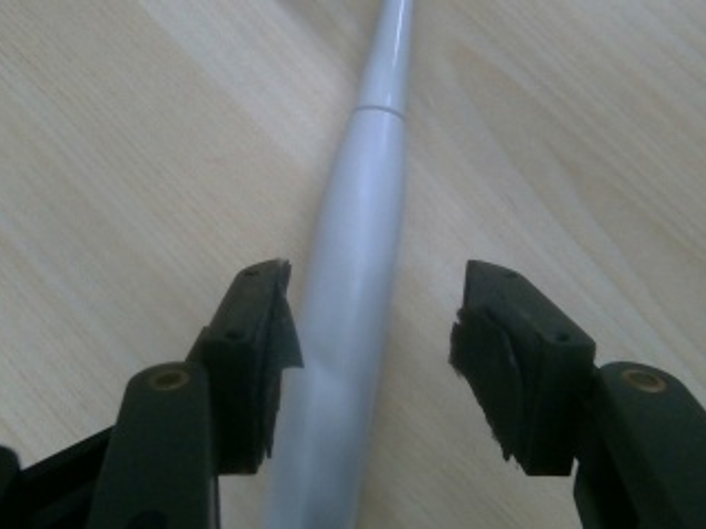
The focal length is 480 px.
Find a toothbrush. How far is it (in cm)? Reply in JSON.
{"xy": [325, 413], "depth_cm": 11.8}
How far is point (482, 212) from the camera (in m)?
0.155
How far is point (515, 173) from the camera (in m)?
0.156
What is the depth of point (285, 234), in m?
0.154
